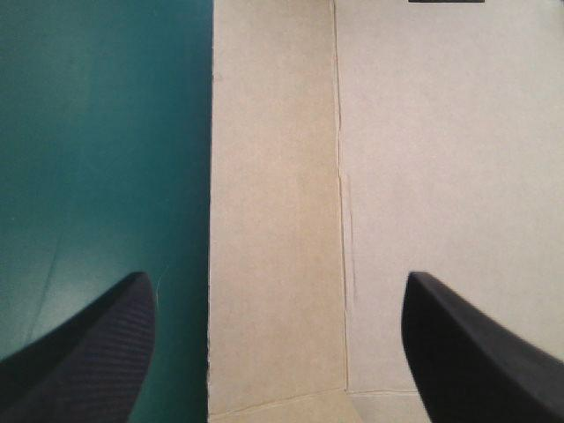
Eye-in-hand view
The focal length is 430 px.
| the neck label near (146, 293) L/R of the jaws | Neck label not visible |
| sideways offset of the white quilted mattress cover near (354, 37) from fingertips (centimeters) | Not visible |
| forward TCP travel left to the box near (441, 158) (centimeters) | 20.7 |
